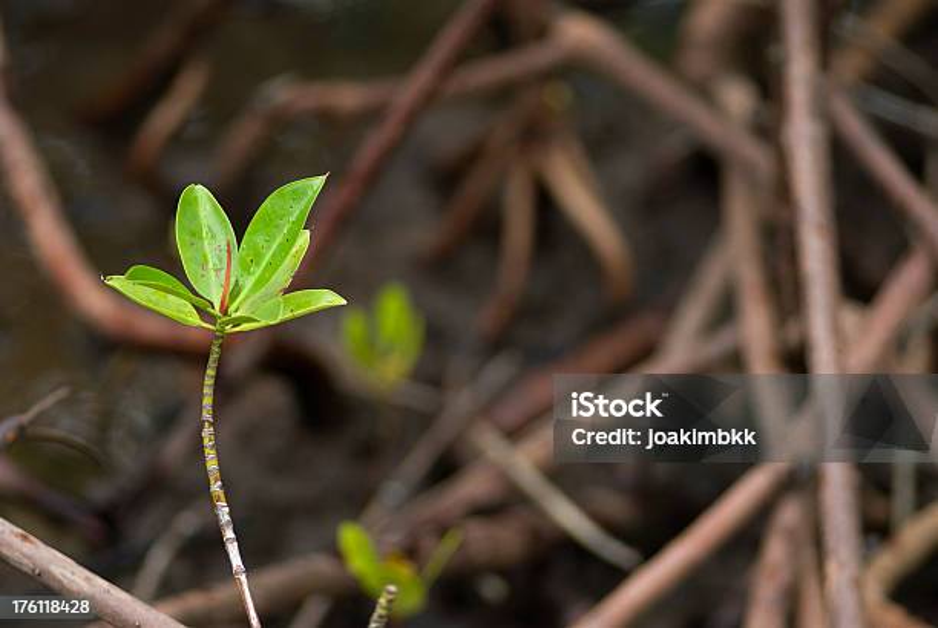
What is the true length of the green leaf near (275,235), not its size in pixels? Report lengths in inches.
I'd say 3.4 in.
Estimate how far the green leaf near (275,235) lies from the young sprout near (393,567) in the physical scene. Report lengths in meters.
Roughly 0.519 m in a straight line.
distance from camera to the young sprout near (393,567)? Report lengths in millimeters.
1403 mm from the camera.
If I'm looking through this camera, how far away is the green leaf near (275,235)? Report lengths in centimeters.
The camera is 95.5 cm from the green leaf near (275,235).
